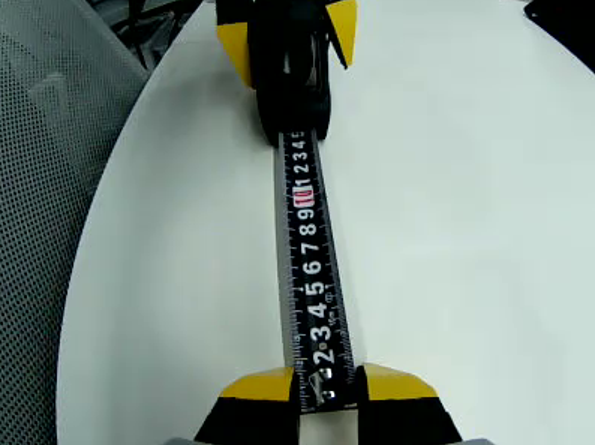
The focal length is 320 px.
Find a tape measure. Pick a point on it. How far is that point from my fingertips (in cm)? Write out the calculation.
Where the fingertips would meet: at (328, 364), depth ≈ 12.5 cm
Tape measure: at (315, 300), depth ≈ 13.2 cm
Ahead = object depth - fingertip depth = 13.2 - 12.5 = 0.7 cm
Right of the fingertips ≈ -0.6 cm
Down from the fingertips ≈ -2.7 cm
Distance = √(ahead² + right² + down²) = √(0.7² + (-0.6)² + (-2.7)²) = 2.9 cm
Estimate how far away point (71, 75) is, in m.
0.19
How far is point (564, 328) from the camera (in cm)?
12.6
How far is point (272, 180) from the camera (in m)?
0.19
